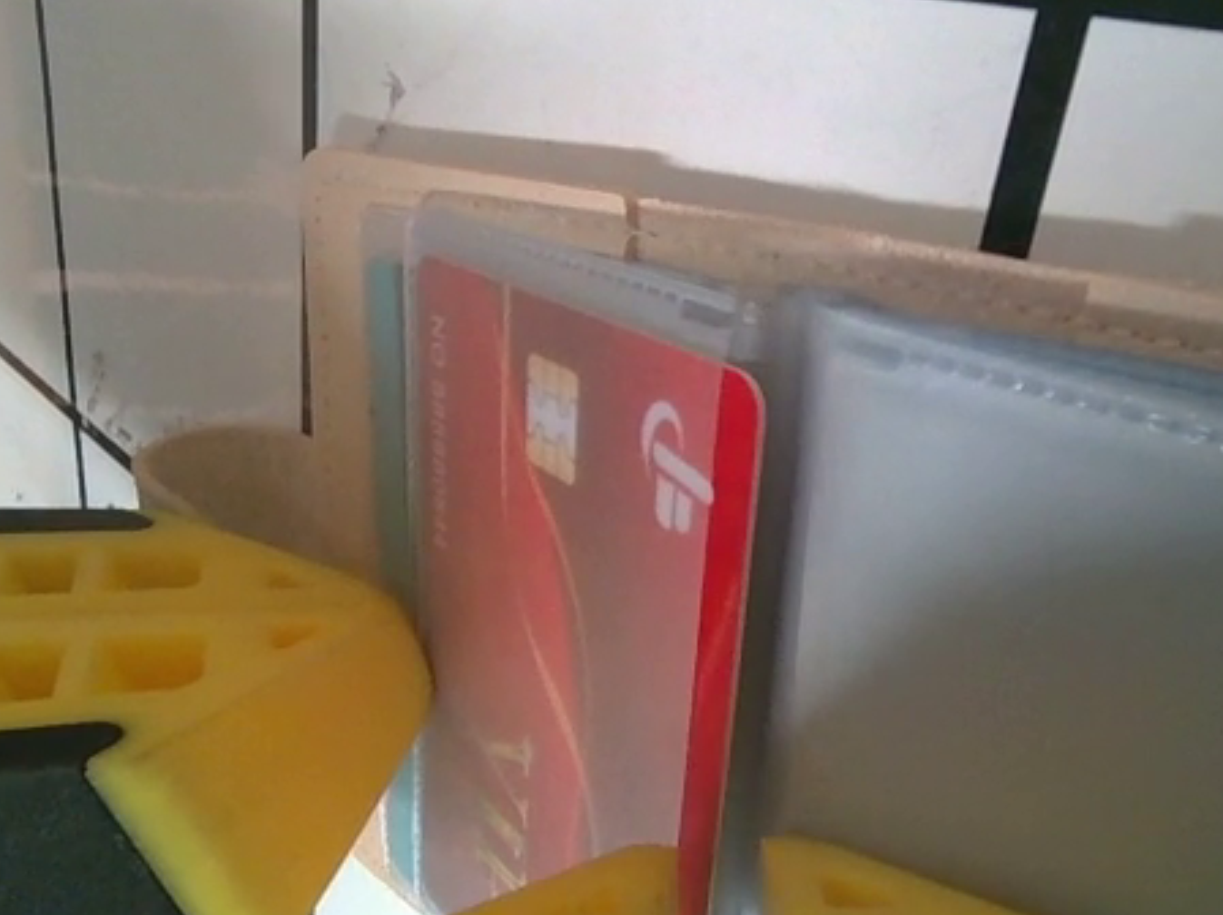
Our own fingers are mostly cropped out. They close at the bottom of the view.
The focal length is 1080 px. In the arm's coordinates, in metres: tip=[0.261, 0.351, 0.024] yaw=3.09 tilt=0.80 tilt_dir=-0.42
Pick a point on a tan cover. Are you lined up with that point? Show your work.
Tan cover: pixel (1134, 298)
Spot straight below the gripper: (730, 889)
Gap right in the picture ~ 0.028 m
Gap up in the picture ~ 0.051 m
Picture right, in the arm's axes = (cos(yaw), sin(yaw)) = (cos(3.09), sin(3.09)) = (-0.999, 0.052)
Picture up, in the arm's axes = (-sin(yaw), cos(yaw)) = (-0.052, -0.999)
Move = gap right * picture right + gap up * picture up = 0.028 * (-0.999, 0.052) + 0.051 * (-0.052, -0.999) = (-0.031, -0.049) m
New position = tip + move = (0.261, 0.351) + (-0.031, -0.049) = (0.230, 0.302) m
Distance to move = sqrt((-0.031)**2 + (-0.049)**2) = 0.058 m
Lined up (within 0.02 m)? 0.058 >= 0.02, so no
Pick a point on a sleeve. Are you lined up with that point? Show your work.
Sleeve: pixel (1134, 652)
Spot straight below the gripper: (730, 889)
Gap right in the picture ~ 0.033 m
Gap up in the picture ~ 0.029 m
Picture right, in the arm's axes = (cos(yaw), sin(yaw)) = (cos(3.09), sin(3.09)) = (-0.999, 0.052)
Picture up, in the arm's axes = (-sin(yaw), cos(yaw)) = (-0.052, -0.999)
Move = gap right * picture right + gap up * picture up = 0.033 * (-0.999, 0.052) + 0.029 * (-0.052, -0.999) = (-0.034, -0.027) m
New position = tip + move = (0.261, 0.351) + (-0.034, -0.027) = (0.227, 0.324) m
Distance to move = sqrt((-0.034)**2 + (-0.027)**2) = 0.043 m
Lined up (within 0.02 m)? 0.043 >= 0.02, so no
